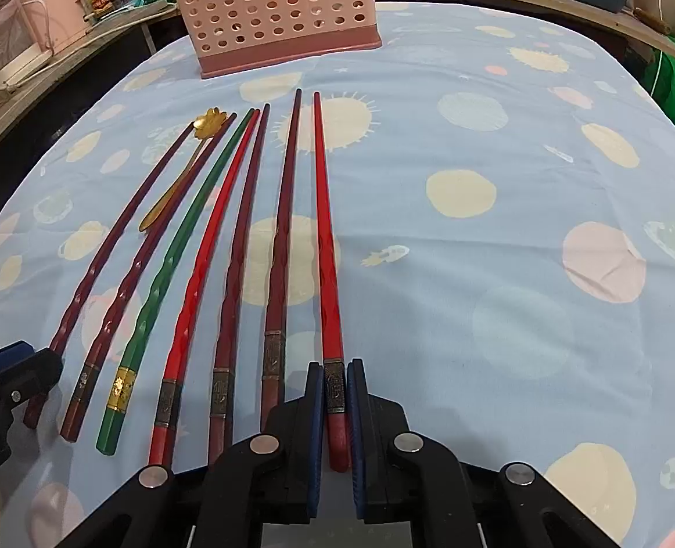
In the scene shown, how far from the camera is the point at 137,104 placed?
1.025 feet

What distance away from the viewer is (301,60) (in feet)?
0.946

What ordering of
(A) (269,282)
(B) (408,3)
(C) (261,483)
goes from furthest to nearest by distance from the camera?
1. (B) (408,3)
2. (A) (269,282)
3. (C) (261,483)

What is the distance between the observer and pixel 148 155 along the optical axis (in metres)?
0.238

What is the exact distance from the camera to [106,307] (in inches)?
6.33

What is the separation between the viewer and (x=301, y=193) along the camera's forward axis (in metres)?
0.184

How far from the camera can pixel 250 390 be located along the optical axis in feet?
0.418

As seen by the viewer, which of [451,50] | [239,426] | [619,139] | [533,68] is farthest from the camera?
[451,50]

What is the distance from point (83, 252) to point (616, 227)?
1.018 ft

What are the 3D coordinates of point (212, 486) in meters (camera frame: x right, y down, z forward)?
(-0.024, 0.040, 0.057)

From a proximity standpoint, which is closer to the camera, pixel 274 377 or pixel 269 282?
pixel 274 377

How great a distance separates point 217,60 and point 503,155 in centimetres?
28.5

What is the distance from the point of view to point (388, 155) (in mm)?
192

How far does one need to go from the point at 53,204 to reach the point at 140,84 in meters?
0.214

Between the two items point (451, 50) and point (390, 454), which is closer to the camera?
point (390, 454)

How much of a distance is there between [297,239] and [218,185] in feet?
0.235

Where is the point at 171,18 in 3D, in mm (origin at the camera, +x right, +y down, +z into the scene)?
(-382, -594, 610)

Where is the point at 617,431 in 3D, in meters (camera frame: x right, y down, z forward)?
(0.105, 0.058, 0.094)

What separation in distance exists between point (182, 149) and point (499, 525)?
0.269 metres

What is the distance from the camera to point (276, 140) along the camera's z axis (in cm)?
21.6

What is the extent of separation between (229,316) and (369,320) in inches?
2.29

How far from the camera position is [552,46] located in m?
0.295

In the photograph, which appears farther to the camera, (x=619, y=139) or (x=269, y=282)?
(x=619, y=139)
